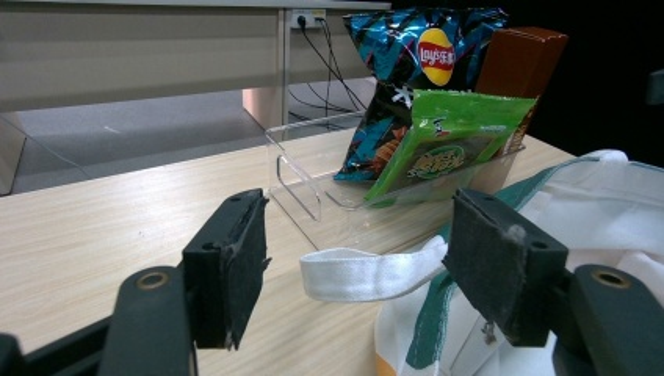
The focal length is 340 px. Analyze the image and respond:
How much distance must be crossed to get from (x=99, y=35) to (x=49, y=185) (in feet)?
2.116

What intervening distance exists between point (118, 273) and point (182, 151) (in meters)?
1.507

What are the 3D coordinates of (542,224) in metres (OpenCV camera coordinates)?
(0.172, 0.030, 0.277)

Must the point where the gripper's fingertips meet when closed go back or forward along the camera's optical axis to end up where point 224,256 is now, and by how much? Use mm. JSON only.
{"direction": "back", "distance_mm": 43}

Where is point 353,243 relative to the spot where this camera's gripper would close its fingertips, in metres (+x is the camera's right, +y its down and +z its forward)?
(0.009, 0.041, 0.186)

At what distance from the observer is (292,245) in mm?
334

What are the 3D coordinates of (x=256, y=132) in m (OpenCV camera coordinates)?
(-0.424, -0.313, 1.900)

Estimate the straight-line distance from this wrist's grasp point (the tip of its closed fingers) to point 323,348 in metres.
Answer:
0.176

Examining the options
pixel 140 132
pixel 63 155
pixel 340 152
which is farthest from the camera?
pixel 140 132

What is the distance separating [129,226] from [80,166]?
146.7 centimetres

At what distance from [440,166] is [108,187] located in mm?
363

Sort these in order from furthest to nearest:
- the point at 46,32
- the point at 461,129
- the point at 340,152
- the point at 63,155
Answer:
1. the point at 63,155
2. the point at 46,32
3. the point at 340,152
4. the point at 461,129

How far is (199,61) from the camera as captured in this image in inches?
54.79

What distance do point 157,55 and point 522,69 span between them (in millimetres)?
1355

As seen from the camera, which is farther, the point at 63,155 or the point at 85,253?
the point at 63,155

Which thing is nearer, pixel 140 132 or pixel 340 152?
pixel 340 152

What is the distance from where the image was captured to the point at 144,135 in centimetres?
175.0

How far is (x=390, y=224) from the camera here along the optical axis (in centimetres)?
32.9

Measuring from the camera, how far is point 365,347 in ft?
0.831

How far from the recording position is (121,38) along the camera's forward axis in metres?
1.206

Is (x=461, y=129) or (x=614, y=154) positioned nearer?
(x=614, y=154)

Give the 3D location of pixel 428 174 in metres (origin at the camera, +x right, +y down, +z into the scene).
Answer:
(0.099, -0.014, 0.350)

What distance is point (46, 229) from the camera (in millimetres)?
319

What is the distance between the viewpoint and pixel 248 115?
2.080 metres

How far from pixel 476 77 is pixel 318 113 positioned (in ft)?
5.927

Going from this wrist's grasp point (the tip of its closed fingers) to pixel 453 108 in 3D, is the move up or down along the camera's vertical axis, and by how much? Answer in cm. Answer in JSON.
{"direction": "up", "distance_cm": 7.4}

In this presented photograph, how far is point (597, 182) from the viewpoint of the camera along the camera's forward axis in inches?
9.98
